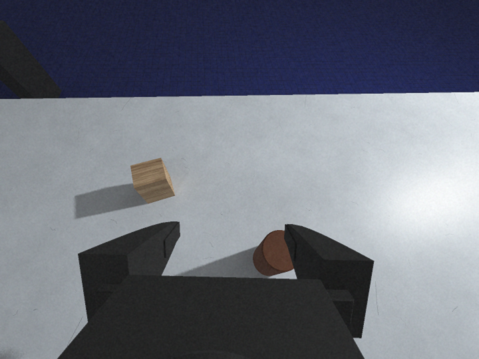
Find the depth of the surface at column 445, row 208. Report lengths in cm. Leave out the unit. 35.1
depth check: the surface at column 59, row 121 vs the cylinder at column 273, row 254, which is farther surface at column 59, row 121
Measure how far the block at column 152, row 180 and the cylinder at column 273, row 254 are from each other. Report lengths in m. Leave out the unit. 0.184
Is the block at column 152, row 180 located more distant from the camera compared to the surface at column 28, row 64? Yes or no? no
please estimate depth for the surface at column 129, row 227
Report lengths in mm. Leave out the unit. 301
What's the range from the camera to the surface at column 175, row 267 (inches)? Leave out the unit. 11.0
